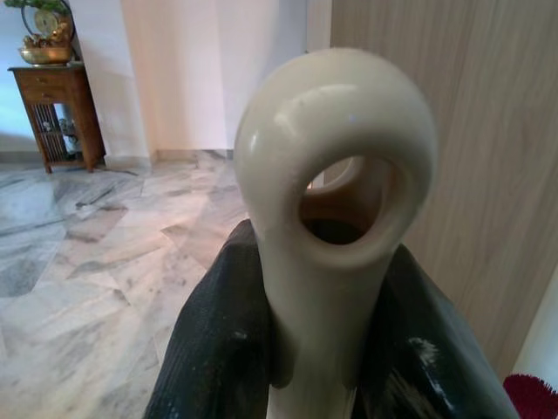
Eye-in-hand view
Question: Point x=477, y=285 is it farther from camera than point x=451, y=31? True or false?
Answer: true

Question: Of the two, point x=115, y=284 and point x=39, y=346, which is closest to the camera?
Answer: point x=39, y=346

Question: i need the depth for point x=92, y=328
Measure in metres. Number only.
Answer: 1.114

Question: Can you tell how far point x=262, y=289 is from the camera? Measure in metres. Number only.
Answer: 0.063

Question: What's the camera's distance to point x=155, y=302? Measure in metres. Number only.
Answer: 1.218

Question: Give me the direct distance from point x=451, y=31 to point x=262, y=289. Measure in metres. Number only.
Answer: 0.562

